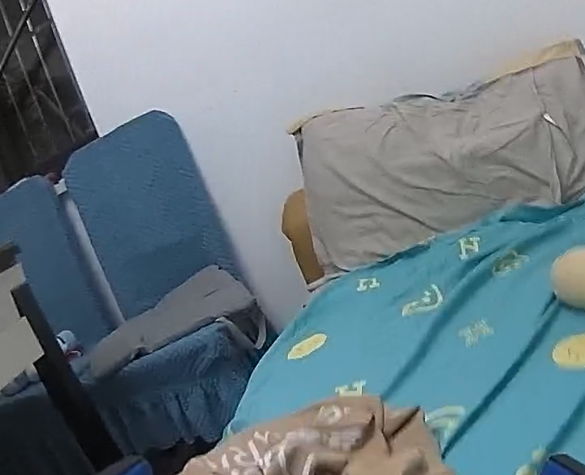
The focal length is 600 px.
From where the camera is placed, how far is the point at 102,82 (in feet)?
5.188

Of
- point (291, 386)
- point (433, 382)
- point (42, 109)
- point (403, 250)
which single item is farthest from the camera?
point (42, 109)

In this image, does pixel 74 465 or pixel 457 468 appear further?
pixel 74 465

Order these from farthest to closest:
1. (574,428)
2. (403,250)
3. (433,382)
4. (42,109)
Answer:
(42,109) > (403,250) > (433,382) > (574,428)

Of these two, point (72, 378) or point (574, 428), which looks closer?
point (574, 428)

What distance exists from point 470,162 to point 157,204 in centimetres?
81.8

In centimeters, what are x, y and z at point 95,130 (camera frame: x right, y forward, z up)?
(-57.0, 166.9, 32.0)

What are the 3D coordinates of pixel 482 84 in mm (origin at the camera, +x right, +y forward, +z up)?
(411, 1265, 348)

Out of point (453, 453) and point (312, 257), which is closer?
point (453, 453)

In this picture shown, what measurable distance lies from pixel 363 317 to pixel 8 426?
96.7 cm

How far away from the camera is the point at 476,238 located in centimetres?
106.8

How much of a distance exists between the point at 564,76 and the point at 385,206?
483mm

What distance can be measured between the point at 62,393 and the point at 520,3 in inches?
49.97

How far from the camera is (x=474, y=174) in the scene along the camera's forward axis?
1.171 meters

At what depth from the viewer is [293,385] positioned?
850 mm

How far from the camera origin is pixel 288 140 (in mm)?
1490

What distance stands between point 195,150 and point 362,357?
0.905m

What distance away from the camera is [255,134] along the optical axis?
1.508m

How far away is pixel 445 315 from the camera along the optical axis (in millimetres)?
823

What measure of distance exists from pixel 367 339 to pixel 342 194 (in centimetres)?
46.2

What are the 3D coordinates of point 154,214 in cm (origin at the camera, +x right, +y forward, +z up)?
(-36.6, 158.1, 6.6)

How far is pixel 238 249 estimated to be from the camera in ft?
5.248

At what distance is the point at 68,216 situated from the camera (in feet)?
5.525
